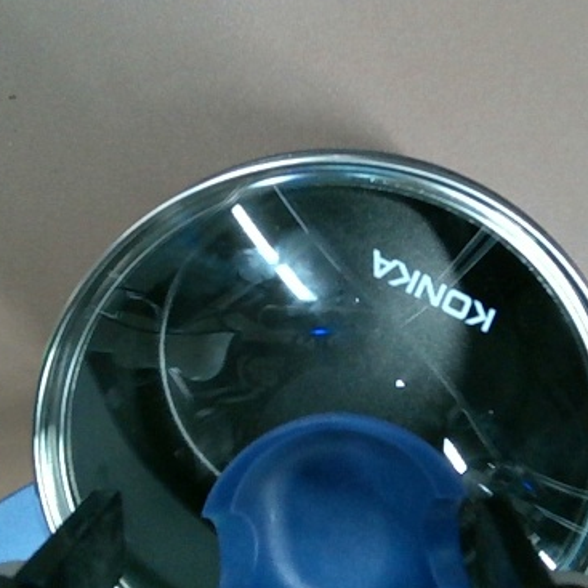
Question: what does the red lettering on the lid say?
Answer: the lettering is white, and says konka

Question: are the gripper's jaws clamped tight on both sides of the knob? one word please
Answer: no

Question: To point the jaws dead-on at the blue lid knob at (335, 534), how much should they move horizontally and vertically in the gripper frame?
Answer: 9mm right and 7mm up

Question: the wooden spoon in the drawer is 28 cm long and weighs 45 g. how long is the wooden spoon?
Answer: it's 28 cm long

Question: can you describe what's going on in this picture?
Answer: a round, clear lid with a shiny metal rim and a big blue knob sits on a plain brownish surface. it has konka printed on it in white, upside down from this view, and there are bright light reflections on it. dark gripper fingers show near the bottom of the view.

